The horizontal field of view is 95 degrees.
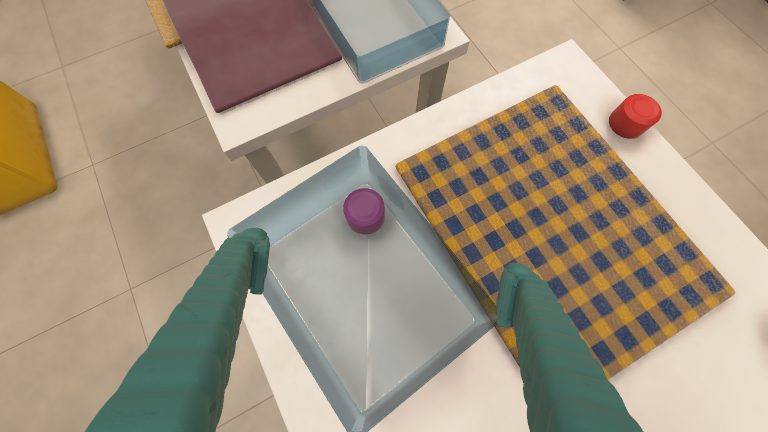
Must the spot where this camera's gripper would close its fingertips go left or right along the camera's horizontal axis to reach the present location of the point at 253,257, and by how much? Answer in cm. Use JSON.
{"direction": "left", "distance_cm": 9.3}

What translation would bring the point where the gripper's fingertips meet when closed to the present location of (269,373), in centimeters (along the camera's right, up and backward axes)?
(-18.0, -20.0, -25.7)

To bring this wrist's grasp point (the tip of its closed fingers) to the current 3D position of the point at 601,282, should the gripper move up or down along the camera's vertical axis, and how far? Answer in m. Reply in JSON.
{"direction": "down", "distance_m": 0.062}

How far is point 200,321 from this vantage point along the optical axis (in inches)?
4.87

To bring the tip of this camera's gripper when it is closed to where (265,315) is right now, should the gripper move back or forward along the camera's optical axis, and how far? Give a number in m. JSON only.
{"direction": "forward", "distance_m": 0.286}

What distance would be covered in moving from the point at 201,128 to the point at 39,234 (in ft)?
2.465

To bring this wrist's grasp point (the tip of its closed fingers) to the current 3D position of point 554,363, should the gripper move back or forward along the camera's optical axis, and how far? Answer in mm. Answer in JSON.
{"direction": "back", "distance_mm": 171}

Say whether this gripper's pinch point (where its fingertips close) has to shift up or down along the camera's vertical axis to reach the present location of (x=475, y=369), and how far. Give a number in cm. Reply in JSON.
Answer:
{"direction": "down", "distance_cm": 19.4}

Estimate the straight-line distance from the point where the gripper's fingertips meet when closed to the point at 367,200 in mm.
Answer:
303

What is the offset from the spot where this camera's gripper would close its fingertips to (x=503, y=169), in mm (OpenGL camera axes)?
(221, 134, -355)

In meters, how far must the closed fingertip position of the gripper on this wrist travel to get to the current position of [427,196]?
0.357

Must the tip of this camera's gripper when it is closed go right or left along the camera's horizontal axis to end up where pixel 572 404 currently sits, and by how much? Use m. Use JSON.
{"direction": "right", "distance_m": 0.054}

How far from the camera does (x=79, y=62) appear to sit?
170.4 cm

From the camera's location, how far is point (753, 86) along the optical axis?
5.357ft

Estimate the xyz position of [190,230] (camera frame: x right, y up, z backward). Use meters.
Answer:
(-0.778, -0.058, -1.421)

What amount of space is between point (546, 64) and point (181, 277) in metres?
1.394

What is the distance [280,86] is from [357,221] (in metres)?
0.393

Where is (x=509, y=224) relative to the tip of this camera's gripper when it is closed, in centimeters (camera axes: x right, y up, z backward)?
(22.0, 3.3, -32.0)

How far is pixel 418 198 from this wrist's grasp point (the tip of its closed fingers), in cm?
35.3

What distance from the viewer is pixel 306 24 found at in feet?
2.672
